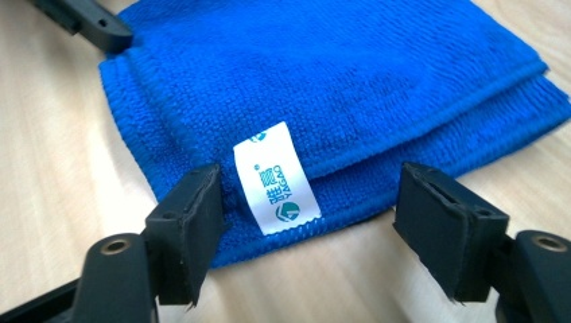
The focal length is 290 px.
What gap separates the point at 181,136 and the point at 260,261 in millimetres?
49

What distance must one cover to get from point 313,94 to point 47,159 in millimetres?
112

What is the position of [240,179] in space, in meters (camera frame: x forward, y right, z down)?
(0.089, -0.014, 0.006)

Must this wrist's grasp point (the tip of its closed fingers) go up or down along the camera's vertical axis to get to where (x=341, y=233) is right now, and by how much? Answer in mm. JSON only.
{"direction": "down", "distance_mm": 19}

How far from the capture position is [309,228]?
0.335ft

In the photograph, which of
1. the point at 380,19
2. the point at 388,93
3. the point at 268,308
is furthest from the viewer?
the point at 380,19

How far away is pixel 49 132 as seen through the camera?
0.127 m

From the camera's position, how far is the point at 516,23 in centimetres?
15.5

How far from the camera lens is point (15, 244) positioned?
104 mm

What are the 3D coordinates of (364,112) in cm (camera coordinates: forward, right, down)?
(10.9, 3.0, -1.8)

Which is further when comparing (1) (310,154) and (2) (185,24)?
(2) (185,24)

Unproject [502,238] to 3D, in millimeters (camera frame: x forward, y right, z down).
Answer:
(63, 47, 17)

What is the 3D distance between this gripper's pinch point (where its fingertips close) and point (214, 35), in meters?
0.077

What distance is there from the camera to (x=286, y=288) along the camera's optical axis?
3.77 inches

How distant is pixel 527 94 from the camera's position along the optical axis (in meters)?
0.099

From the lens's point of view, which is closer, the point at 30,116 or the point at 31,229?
the point at 31,229

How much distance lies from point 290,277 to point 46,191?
10.0cm

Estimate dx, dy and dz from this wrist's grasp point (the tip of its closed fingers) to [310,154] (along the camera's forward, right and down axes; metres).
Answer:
(-0.007, 0.000, -0.009)

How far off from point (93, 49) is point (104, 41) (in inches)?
1.84

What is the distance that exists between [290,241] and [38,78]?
146 mm

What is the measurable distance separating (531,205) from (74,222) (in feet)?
0.555

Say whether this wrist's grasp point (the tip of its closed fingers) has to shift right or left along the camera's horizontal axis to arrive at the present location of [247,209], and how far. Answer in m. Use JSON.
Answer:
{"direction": "left", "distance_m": 0.020}

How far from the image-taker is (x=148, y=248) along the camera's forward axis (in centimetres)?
6.3

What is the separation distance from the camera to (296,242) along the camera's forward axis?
0.337ft

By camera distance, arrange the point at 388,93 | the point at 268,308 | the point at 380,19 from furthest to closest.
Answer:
the point at 380,19 → the point at 388,93 → the point at 268,308

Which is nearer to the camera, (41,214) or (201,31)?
(41,214)

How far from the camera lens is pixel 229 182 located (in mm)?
89
